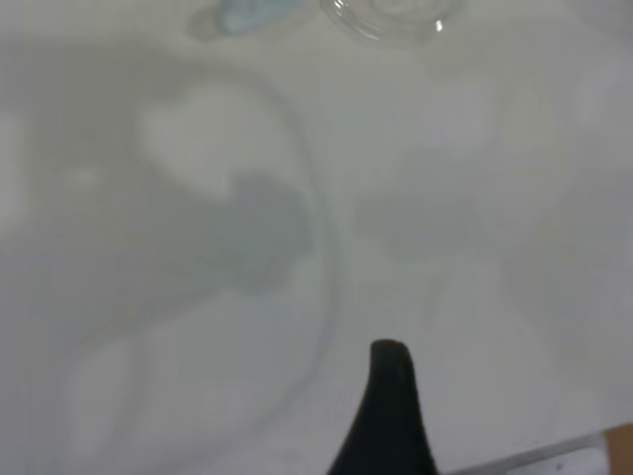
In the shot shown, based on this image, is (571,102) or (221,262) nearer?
(221,262)

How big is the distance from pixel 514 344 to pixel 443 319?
5.4cm

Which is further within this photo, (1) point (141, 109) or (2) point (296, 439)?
(2) point (296, 439)

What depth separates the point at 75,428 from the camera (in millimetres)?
296

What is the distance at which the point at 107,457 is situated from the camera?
0.30 meters

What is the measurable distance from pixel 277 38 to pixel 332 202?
0.09 meters

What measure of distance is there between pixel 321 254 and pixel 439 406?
0.12 m

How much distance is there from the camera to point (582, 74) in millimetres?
351

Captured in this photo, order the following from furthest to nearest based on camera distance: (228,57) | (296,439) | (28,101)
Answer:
(296,439) → (228,57) → (28,101)

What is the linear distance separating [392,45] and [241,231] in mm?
122

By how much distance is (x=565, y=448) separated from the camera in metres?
0.41

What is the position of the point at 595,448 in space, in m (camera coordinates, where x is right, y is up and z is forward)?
(0.186, -0.139, 0.417)

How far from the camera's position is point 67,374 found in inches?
11.41

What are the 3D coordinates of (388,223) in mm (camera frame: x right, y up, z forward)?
(35, 12, 330)

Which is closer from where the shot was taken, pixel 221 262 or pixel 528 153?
pixel 221 262

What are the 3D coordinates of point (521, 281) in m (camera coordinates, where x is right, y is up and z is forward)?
(0.119, -0.022, 0.366)

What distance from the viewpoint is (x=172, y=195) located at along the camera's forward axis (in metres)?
0.29

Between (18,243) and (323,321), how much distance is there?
15.3 centimetres

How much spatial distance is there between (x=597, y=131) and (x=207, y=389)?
0.881 ft

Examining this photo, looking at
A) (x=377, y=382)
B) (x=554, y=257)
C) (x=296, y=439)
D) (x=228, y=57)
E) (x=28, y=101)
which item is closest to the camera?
(x=377, y=382)

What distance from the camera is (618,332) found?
40.0 centimetres

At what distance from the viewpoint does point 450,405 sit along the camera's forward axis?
0.37 meters

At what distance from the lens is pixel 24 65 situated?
10.25 inches
